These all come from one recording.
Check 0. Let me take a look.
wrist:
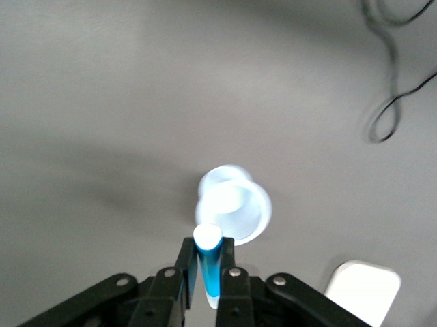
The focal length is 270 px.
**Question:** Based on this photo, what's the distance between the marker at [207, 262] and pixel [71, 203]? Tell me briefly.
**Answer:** That's roughly 0.348 metres.

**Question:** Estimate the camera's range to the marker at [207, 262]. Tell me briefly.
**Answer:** Roughly 0.152 metres from the viewpoint.

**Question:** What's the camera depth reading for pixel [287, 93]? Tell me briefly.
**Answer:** Pixel [287, 93] sits about 0.404 metres away.

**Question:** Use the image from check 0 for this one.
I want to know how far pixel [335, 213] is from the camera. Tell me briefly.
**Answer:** The camera is 0.451 metres from pixel [335, 213].

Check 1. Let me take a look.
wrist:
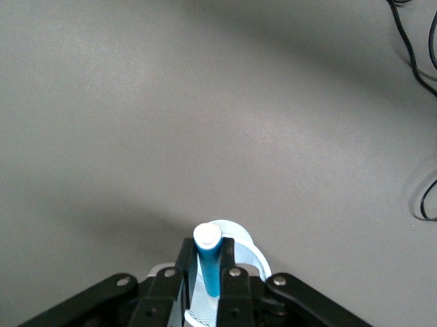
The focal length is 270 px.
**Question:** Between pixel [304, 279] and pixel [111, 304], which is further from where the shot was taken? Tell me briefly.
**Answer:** I think pixel [304, 279].

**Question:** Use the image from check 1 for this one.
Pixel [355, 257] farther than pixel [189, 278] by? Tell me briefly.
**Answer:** Around 0.189 metres, I think.

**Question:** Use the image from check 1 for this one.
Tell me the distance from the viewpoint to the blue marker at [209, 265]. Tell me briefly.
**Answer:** Roughly 0.158 metres from the viewpoint.

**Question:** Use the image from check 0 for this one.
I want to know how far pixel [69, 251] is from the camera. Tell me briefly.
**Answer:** Pixel [69, 251] sits about 0.431 metres away.

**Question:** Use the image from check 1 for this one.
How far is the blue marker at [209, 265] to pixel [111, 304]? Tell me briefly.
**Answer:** ~0.068 metres

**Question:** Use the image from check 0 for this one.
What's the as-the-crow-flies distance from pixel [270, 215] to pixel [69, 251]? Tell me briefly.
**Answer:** About 0.337 metres apart.

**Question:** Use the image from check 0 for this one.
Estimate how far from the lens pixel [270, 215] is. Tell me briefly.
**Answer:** 0.443 metres or so.

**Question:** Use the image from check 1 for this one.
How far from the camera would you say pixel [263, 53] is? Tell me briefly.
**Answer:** 0.339 metres from the camera.

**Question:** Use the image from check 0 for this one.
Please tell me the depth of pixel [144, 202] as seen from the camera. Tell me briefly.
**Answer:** I'd estimate 0.423 metres.

